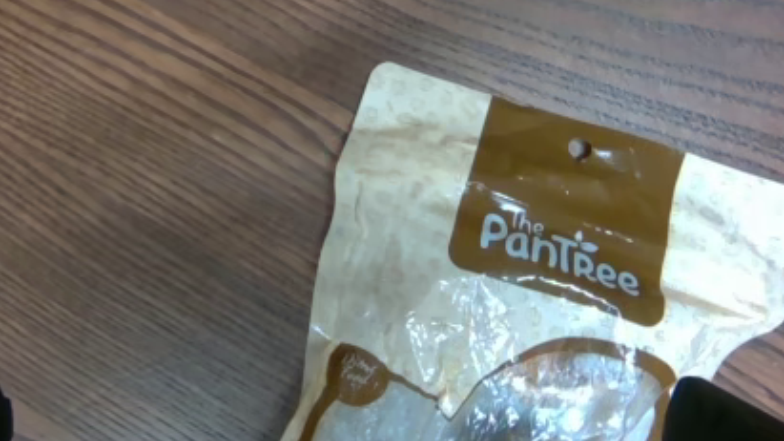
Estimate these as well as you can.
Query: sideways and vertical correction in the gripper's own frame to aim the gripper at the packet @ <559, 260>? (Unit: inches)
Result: Right: 3.0in / down: 1.3in.
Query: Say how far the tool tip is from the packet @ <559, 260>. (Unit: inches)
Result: Approx. 5.1in.
